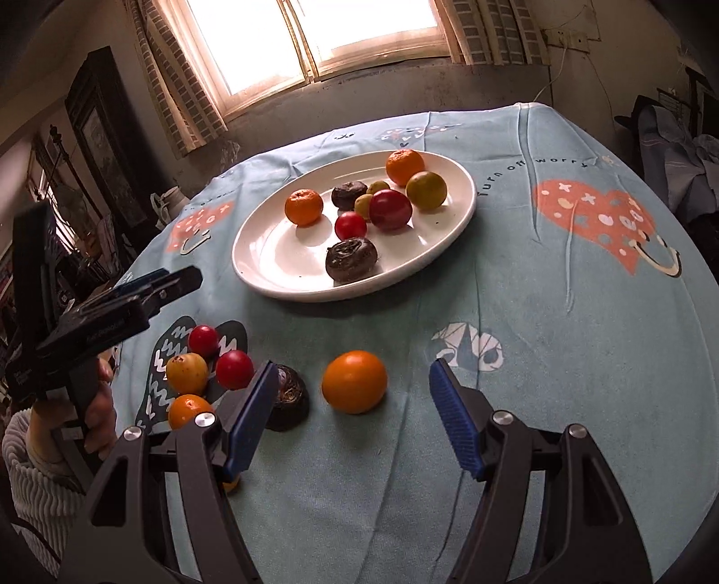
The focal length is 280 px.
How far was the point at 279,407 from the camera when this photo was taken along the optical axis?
5.87 inches

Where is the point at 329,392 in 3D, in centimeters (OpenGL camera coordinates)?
(-1.5, -5.4, -14.4)

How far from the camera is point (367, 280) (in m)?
0.176

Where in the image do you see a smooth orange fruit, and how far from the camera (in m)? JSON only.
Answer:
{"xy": [355, 387], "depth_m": 0.139}

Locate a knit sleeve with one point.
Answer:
[41,499]

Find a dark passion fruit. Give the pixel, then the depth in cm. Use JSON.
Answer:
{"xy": [288, 395], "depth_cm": 15.4}

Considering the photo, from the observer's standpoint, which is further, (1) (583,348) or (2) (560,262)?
(2) (560,262)

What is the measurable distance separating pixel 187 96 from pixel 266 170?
0.864 m

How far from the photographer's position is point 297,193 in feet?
0.967

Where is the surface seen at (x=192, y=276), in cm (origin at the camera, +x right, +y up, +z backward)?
(-11.8, 1.3, -17.5)

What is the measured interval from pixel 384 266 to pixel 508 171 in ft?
0.626

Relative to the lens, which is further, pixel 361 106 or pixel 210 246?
pixel 361 106

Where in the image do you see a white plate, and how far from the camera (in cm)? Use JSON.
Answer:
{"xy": [279, 252], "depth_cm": 28.8}

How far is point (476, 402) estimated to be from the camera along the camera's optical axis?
0.079 m

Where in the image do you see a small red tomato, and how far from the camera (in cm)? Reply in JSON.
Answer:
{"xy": [351, 225], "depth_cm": 23.7}

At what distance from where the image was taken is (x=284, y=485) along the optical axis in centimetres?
13.2

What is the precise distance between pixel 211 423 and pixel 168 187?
5.950 feet

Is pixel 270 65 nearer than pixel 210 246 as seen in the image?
No

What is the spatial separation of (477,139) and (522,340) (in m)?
0.319

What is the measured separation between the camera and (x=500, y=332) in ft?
0.493

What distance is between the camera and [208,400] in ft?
0.624

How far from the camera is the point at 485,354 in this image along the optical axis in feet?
0.479
